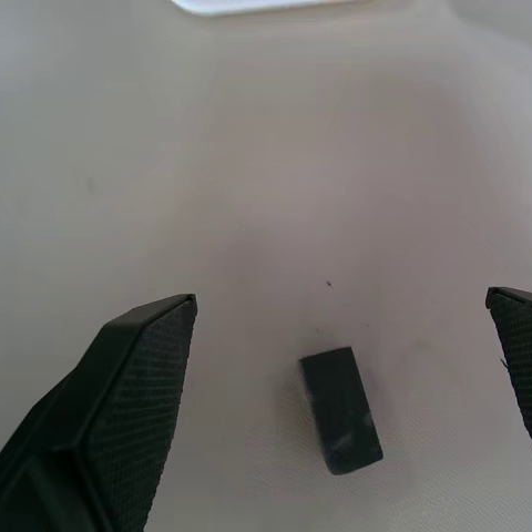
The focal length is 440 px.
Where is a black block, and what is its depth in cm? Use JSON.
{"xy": [340, 410], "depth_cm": 11.0}
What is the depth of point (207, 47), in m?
0.16
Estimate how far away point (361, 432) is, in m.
0.11
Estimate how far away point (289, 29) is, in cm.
16.1
